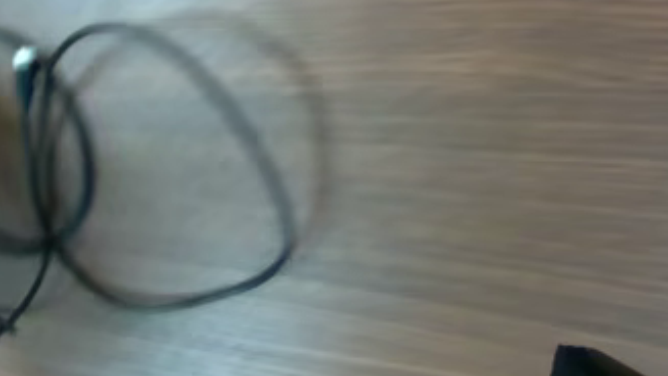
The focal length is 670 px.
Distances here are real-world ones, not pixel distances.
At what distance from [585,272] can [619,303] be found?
16 mm

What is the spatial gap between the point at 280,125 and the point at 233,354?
117 millimetres

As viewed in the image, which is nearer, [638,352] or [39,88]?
[638,352]

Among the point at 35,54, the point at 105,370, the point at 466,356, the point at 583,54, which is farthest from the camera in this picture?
the point at 105,370

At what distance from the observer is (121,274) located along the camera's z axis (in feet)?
1.07

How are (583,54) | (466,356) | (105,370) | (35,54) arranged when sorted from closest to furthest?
1. (583,54)
2. (466,356)
3. (35,54)
4. (105,370)

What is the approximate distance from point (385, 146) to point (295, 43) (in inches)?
2.11

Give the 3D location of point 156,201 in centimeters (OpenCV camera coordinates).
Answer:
(-8.4, 0.6, 30.7)

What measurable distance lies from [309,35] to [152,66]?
0.250 ft

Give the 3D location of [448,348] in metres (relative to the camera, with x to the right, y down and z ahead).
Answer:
(0.045, 0.064, 0.282)

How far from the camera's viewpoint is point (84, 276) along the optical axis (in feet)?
1.10

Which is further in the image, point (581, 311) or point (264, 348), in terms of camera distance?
point (264, 348)

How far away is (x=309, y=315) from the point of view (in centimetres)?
29.9

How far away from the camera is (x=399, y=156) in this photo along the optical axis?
0.26 meters

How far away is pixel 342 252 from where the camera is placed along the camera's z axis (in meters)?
0.28

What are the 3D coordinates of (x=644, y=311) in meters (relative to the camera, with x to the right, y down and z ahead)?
(0.109, 0.043, 0.253)

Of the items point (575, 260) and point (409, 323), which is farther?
point (409, 323)

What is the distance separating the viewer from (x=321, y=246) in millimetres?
286

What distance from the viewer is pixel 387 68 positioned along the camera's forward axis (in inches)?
9.96

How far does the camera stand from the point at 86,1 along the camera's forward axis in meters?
0.28

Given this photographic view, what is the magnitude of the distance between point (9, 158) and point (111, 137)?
7.0 cm

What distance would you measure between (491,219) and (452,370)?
0.224 ft

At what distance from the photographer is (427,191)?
26.4 cm
